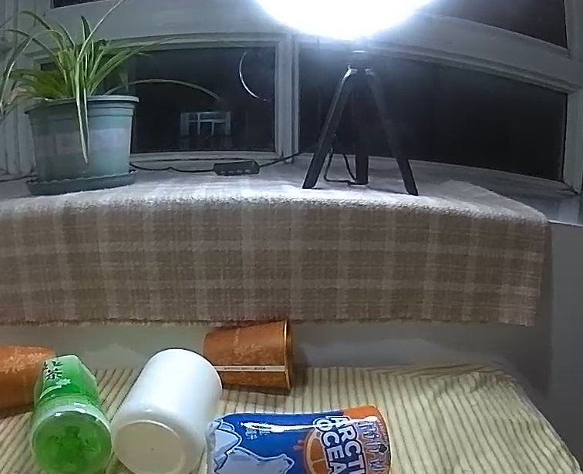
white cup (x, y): (167, 424)
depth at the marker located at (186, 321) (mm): Not in frame.
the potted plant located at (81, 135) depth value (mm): 530
